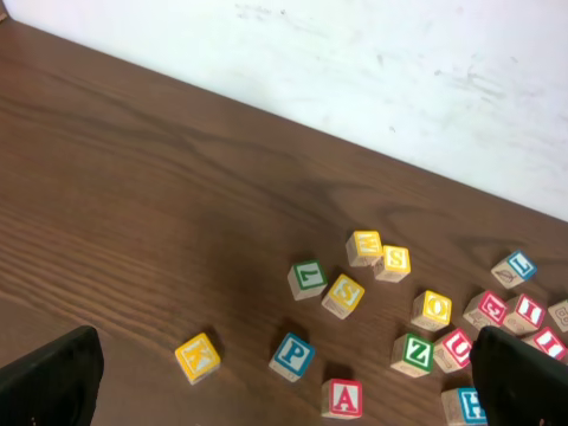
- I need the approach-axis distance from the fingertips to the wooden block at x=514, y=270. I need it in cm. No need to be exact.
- 30 cm forward.
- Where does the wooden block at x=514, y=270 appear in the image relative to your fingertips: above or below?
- In the image, the wooden block at x=514, y=270 is above the fingertips.
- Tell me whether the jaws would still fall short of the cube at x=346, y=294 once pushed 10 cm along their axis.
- Yes.
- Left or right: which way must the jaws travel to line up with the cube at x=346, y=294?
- Right, I think.
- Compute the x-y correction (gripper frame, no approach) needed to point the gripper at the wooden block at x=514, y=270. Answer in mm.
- In gripper coordinates, pointing the fingers straight at the wooden block at x=514, y=270 calls for a shift of 269 mm to the right and 185 mm down.
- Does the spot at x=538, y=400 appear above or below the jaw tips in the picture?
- The spot at x=538, y=400 appears below the jaw tips in the picture.
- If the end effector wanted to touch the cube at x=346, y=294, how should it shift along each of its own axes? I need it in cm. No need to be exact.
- In the gripper's own frame, the offset from the fingertips to the cube at x=346, y=294 is 6 cm to the right, 18 cm down and 25 cm forward.
